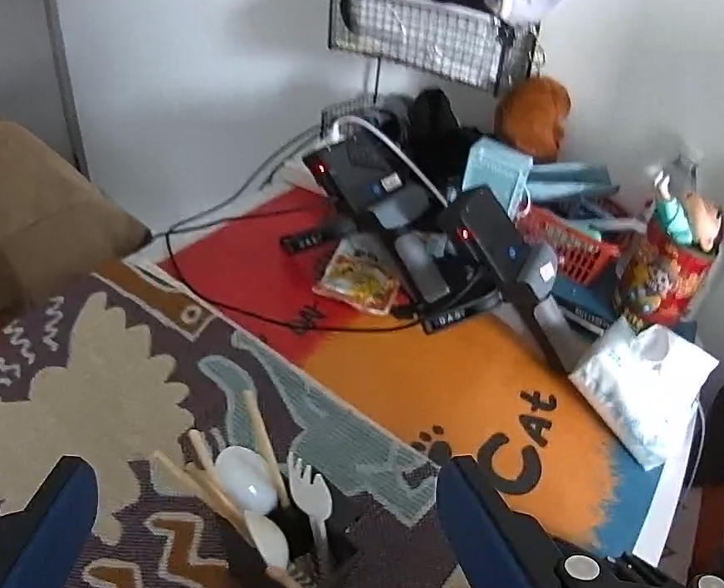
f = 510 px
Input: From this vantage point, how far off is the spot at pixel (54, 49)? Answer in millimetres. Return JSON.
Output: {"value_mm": 1335}
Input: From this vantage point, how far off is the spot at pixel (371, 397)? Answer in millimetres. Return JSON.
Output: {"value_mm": 479}
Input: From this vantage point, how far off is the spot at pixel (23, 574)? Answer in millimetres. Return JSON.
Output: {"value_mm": 66}
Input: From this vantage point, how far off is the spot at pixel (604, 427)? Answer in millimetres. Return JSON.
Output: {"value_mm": 489}
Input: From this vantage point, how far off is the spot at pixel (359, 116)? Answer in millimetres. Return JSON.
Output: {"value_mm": 637}
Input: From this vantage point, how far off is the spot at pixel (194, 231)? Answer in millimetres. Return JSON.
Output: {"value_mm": 630}
